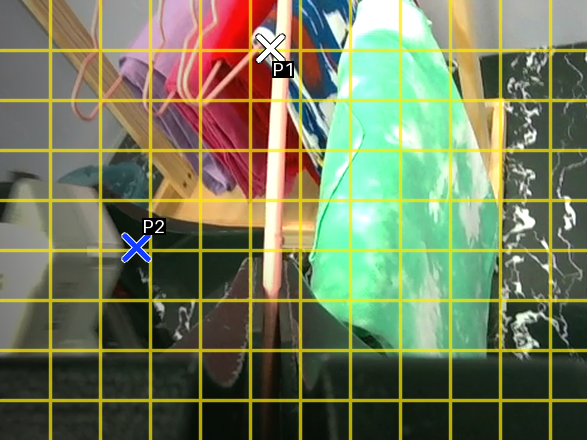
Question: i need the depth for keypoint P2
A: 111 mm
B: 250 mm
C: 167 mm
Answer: B

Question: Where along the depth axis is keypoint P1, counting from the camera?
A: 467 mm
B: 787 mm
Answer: A

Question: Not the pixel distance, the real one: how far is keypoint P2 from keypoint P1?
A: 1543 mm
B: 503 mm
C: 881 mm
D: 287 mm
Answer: D

